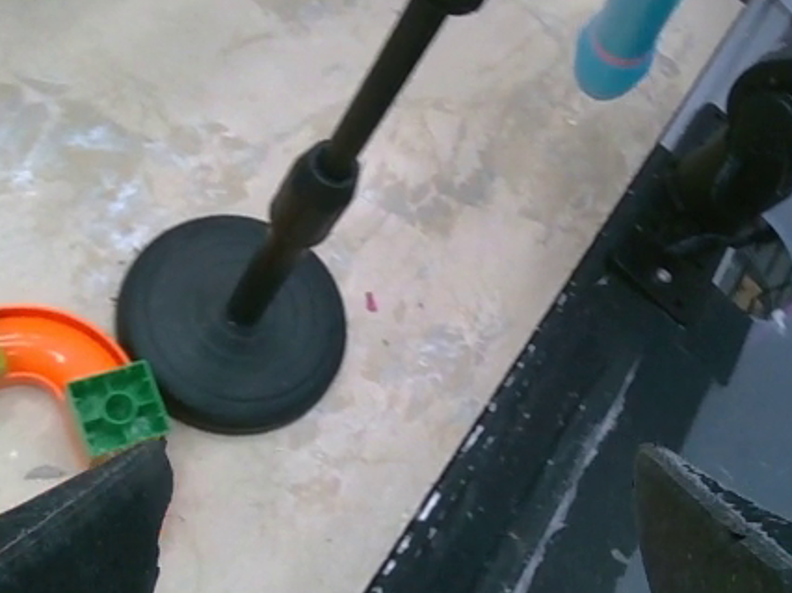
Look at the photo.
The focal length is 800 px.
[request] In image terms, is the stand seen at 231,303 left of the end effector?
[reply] Yes.
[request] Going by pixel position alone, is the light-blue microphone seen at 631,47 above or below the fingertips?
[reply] Above.
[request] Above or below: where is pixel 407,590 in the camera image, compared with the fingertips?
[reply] Below.
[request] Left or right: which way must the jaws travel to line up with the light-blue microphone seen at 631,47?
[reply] Right.
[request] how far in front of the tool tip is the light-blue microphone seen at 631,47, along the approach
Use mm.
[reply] About 300 millimetres.
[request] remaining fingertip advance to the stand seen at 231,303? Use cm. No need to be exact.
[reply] About 17 centimetres.
